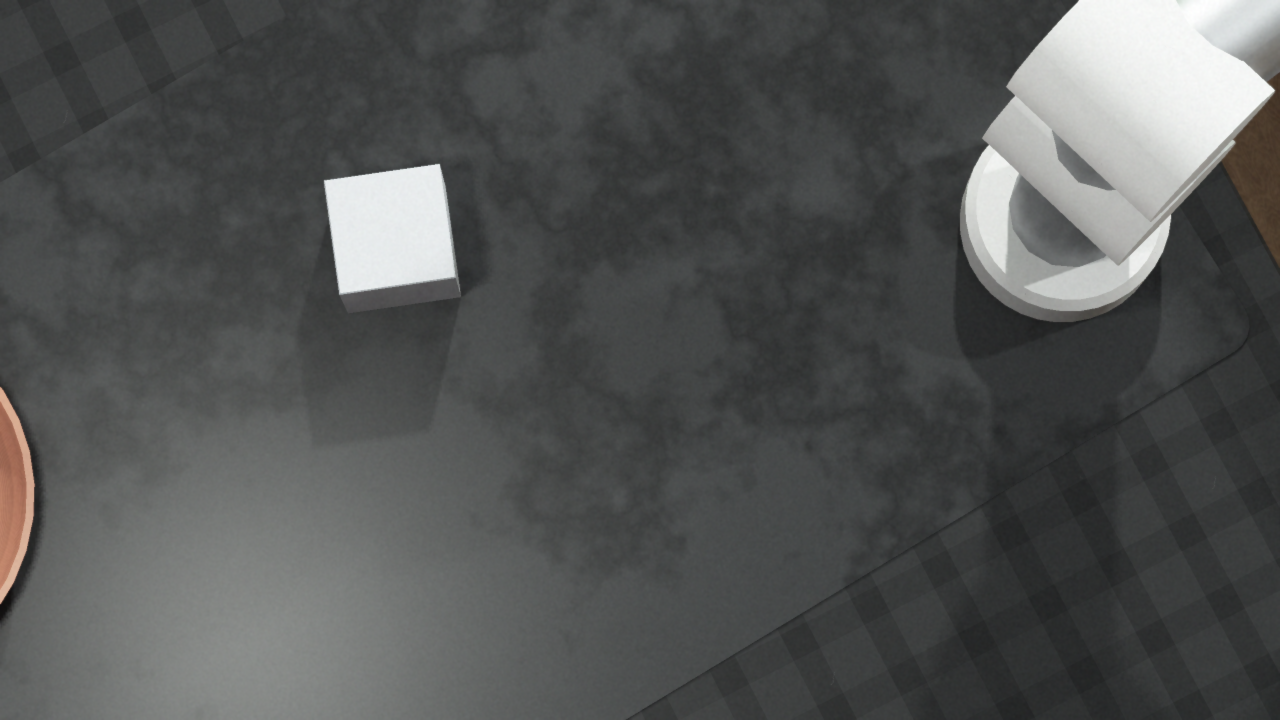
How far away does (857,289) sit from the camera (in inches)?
60.75

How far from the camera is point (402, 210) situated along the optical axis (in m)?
1.501

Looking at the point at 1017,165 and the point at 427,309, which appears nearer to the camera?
the point at 1017,165

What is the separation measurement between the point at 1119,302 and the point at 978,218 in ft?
0.226

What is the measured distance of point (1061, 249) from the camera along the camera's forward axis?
4.839 feet

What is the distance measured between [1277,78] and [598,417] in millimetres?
664

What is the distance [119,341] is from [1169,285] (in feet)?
1.395

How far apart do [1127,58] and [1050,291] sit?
241 mm

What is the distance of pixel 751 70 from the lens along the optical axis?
155.7cm

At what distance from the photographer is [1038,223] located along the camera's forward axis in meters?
1.460

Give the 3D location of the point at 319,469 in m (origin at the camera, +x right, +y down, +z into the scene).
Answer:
(-0.129, 0.044, 1.532)

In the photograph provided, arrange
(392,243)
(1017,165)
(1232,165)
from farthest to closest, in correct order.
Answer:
(1232,165)
(392,243)
(1017,165)

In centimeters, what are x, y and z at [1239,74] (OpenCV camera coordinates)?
(20.2, -9.6, 128.6)

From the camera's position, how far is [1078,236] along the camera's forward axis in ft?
4.744

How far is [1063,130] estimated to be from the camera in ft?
4.265

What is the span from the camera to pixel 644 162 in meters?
1.551
